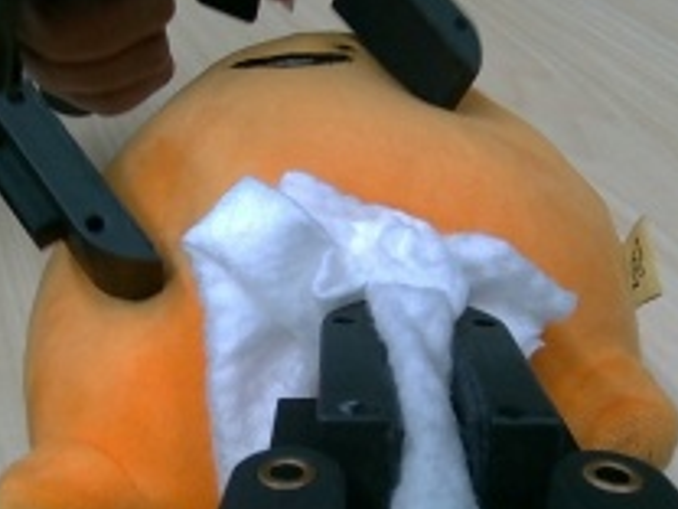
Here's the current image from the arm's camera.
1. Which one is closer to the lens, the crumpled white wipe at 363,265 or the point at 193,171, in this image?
The crumpled white wipe at 363,265.
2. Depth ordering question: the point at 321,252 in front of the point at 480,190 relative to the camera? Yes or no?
Yes.
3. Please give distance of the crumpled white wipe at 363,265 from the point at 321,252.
Around 0.7 cm.
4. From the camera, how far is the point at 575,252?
Around 14.3 cm.
